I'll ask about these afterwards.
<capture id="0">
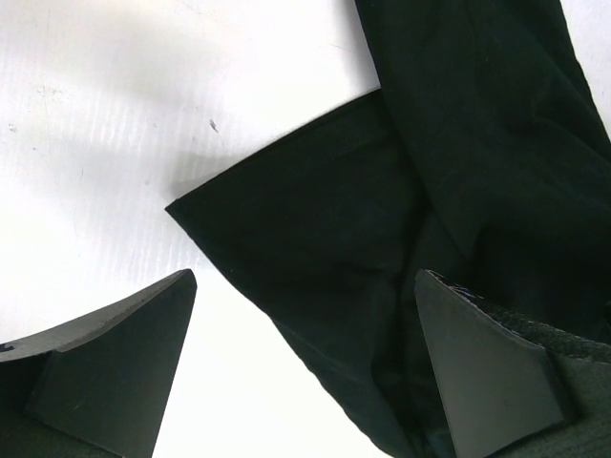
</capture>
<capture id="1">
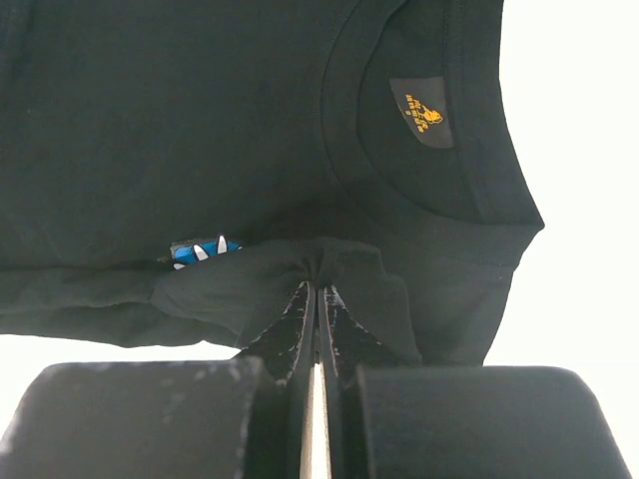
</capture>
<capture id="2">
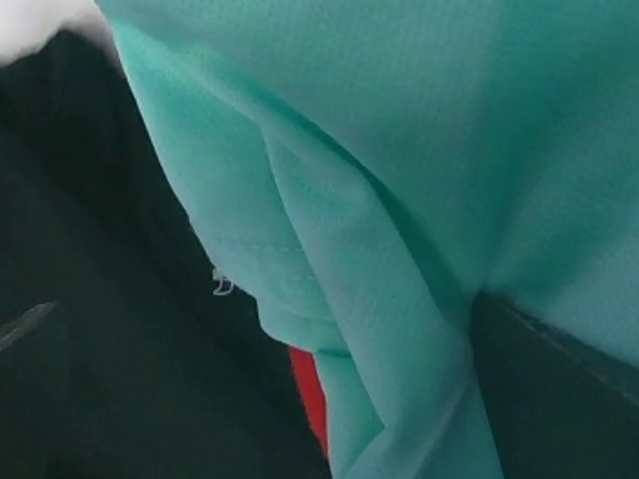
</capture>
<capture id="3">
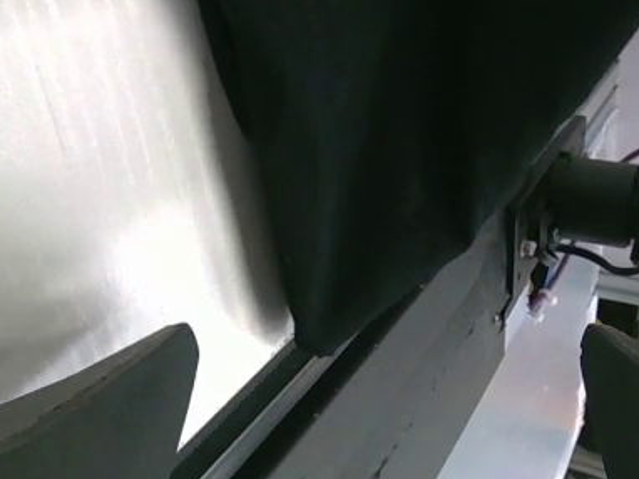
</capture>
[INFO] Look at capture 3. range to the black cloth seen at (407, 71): 8.7 inches
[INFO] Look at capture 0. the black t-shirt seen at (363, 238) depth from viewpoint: 9.6 inches
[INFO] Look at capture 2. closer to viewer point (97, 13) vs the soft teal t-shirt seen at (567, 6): the soft teal t-shirt seen at (567, 6)
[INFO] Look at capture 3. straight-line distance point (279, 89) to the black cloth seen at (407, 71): 2.6 inches
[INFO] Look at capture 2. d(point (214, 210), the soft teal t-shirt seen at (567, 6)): 2.6 inches
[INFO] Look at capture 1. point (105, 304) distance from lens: 14.0 inches
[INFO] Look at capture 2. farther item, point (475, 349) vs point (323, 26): point (475, 349)
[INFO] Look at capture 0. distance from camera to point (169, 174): 8.6 inches
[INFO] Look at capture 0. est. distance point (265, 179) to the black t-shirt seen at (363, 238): 2.9 inches
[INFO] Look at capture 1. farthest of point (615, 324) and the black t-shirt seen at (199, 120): the black t-shirt seen at (199, 120)
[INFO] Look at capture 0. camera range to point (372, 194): 9.5 inches
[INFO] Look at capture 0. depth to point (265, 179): 9.0 inches
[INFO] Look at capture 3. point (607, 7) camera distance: 8.2 inches
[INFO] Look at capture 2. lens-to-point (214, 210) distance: 5.0 inches
